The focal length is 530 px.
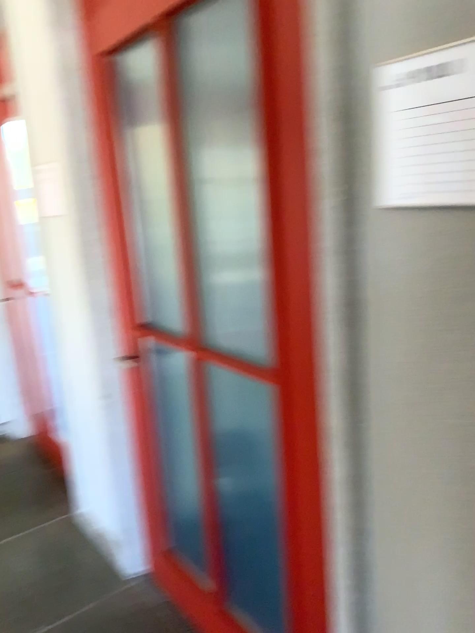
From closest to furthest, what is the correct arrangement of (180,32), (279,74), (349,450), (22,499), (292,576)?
(349,450), (279,74), (292,576), (180,32), (22,499)

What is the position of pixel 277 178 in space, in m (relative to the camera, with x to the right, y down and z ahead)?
(0.09, -0.28, 1.12)

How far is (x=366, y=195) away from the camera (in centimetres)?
87

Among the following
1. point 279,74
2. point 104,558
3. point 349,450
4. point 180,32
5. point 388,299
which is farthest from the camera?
point 104,558

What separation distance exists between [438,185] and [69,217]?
161 cm

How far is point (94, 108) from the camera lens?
5.92 ft

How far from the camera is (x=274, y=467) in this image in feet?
4.47

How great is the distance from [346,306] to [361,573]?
0.54 metres

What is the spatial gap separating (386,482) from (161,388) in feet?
4.43

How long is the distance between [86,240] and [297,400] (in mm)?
1133

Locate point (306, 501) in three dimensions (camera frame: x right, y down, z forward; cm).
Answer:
(17, 46, 125)

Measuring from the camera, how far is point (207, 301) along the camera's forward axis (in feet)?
6.90

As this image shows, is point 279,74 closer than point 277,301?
Yes

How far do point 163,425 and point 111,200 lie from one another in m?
1.00

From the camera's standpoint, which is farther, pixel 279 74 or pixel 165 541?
pixel 165 541

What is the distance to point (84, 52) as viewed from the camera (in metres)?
1.79

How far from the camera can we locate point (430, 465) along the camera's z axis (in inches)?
34.5

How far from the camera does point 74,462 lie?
2.70 m

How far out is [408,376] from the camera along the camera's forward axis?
88 cm

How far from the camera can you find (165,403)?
222cm

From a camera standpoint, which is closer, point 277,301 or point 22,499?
point 277,301

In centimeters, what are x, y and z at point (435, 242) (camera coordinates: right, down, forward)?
(30, -10, 79)

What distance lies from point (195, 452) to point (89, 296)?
73cm
